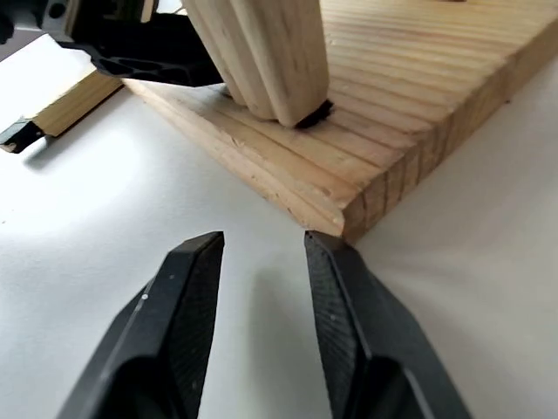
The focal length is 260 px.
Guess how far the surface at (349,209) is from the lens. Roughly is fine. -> ~4 inches
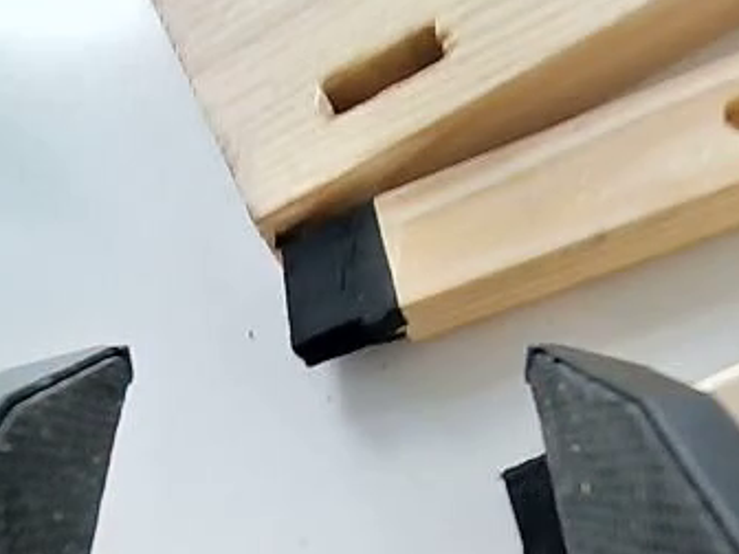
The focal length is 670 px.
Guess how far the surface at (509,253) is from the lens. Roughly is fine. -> ~6 inches
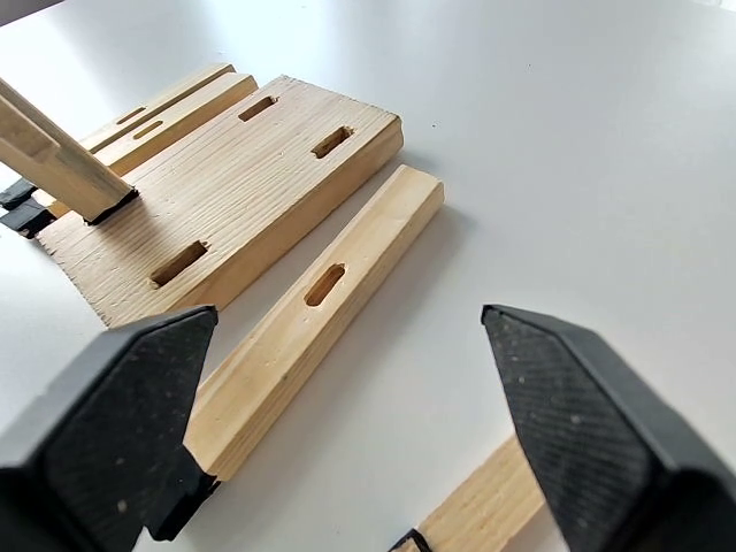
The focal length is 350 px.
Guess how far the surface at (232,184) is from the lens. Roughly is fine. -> ~9 inches
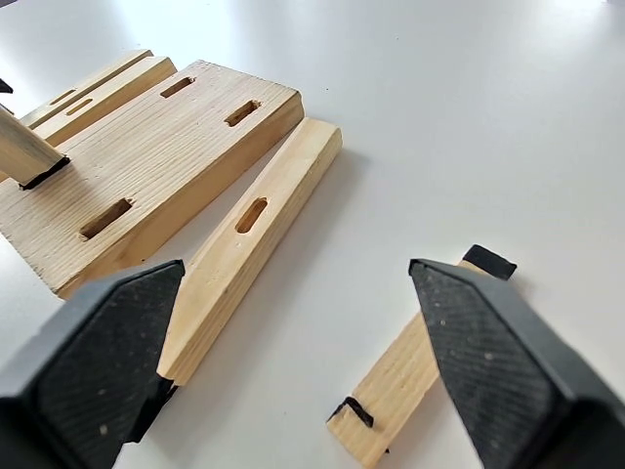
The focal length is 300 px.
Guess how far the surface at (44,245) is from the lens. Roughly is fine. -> ~7 inches
